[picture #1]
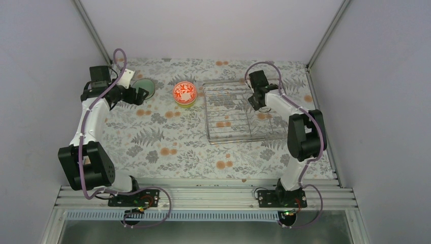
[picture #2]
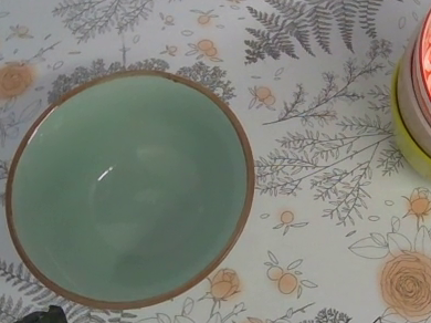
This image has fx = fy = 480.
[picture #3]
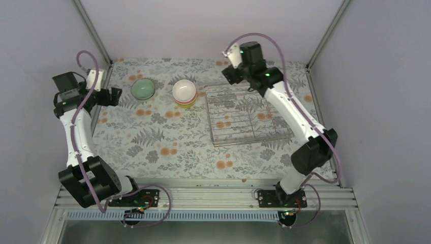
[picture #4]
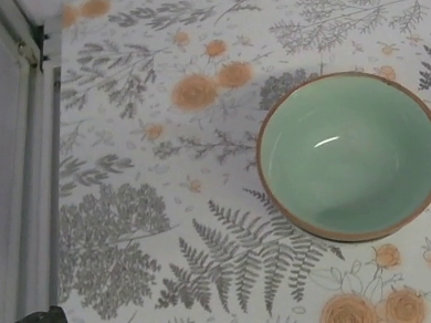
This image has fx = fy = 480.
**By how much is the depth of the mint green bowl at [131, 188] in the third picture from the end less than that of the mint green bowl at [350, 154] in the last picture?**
7.9 cm

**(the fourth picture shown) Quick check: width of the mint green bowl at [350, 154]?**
12.0 cm

